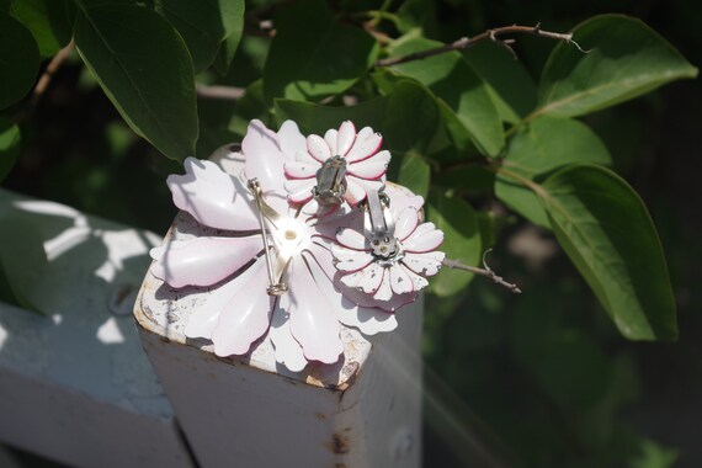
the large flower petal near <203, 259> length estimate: 29 mm
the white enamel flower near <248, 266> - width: 66 mm
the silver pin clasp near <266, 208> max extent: 30 mm
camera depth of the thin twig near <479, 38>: 420 mm
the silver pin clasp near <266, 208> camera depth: 393 mm
